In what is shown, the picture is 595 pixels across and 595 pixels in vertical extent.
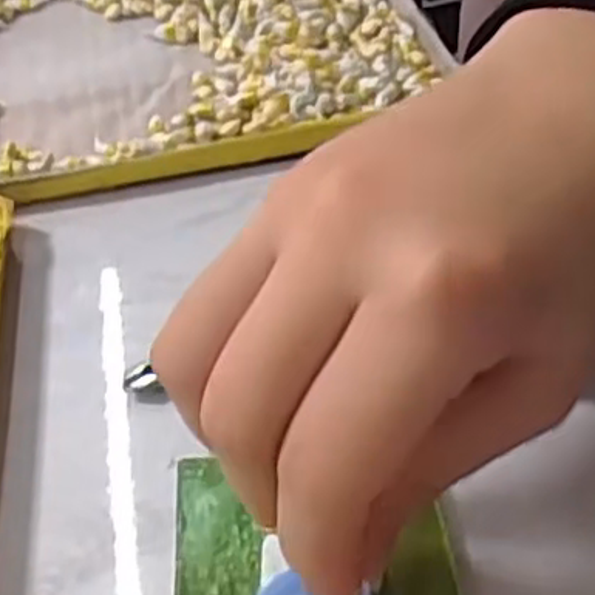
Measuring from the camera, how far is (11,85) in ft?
1.360

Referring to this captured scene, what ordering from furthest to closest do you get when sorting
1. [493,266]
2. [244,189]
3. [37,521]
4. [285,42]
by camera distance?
[285,42]
[244,189]
[37,521]
[493,266]

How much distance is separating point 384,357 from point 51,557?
4.64 inches

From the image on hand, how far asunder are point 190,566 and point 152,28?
28.9cm

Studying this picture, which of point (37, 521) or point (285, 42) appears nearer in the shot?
point (37, 521)

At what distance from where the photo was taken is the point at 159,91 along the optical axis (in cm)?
40.7

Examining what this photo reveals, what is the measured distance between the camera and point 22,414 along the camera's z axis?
0.275 meters

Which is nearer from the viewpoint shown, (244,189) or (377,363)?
(377,363)

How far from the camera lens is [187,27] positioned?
0.435 metres

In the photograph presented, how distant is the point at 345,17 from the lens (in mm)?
423

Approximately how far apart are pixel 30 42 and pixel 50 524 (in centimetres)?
27.3

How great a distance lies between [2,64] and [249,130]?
13.7 cm

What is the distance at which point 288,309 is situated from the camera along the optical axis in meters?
0.175

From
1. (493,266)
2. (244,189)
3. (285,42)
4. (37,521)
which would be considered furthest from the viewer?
(285,42)

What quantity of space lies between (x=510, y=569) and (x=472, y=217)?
0.329ft

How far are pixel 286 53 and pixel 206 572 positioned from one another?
0.248 meters

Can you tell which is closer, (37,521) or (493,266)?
(493,266)

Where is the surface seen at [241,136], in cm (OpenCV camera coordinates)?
(-2.1, -5.9, 36.0)

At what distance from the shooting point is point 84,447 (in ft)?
0.859

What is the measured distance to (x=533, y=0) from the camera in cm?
22.6

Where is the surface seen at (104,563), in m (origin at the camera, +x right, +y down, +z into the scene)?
(-0.047, 0.065, 0.234)

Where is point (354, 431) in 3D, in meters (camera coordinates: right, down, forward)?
(0.010, 0.023, 0.168)

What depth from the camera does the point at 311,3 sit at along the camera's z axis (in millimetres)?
430
